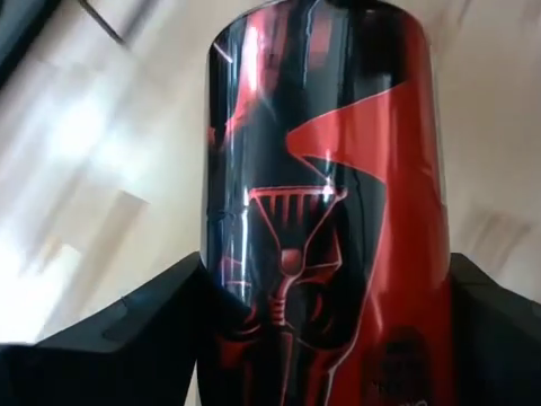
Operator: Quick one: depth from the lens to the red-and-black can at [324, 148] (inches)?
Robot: Roughly 2.9 inches from the viewpoint.
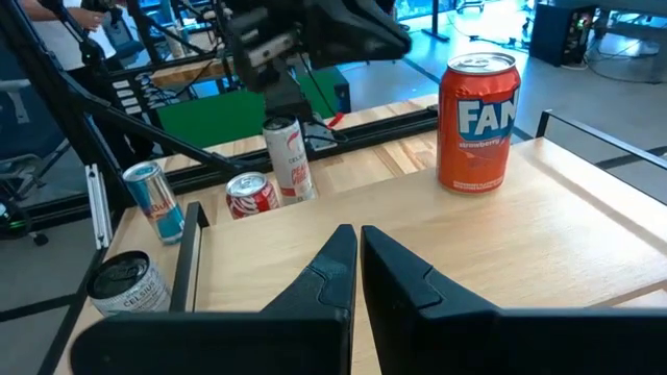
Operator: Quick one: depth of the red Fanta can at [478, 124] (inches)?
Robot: Roughly 11.0 inches from the viewpoint.
